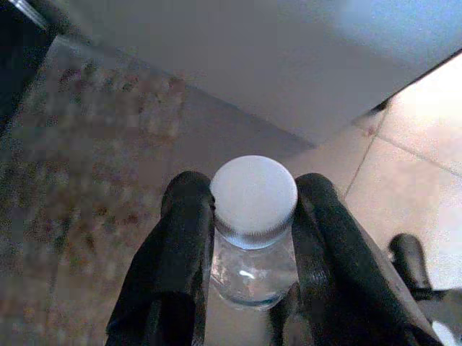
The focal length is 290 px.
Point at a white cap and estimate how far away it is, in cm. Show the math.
Pixel: (254, 189)
Edges: (249, 156), (261, 247)
Size in pixels = sqrt((261 - 249)**2 + (247 - 156)**2) = 92 px
Actual size ~ 3.0 cm
Depth = focal length * actual size / size in pixels = 290 * 3.0 / 92 = 9.5 cm
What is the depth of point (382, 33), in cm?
24.6
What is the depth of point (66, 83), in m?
0.693
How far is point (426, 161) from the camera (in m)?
0.633
